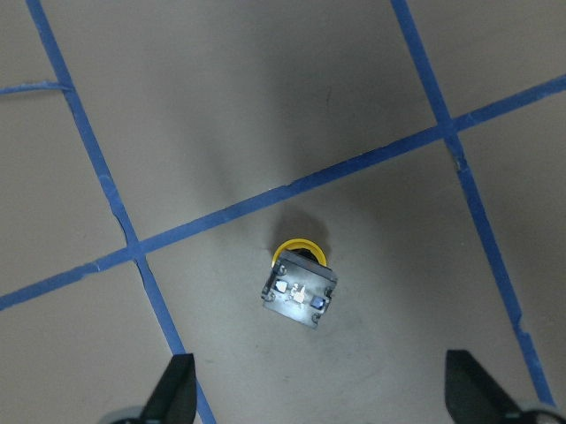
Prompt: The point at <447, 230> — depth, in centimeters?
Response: The camera is 29.2 centimeters from the point at <447, 230>.

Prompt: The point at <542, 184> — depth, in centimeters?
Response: The camera is 28.9 centimeters from the point at <542, 184>.

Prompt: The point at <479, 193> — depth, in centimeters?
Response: The camera is 29.0 centimeters from the point at <479, 193>.

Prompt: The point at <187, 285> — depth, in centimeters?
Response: The camera is 29.8 centimeters from the point at <187, 285>.

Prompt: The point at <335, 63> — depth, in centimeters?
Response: The camera is 28.4 centimeters from the point at <335, 63>.

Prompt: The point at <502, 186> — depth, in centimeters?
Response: The camera is 28.9 centimeters from the point at <502, 186>.

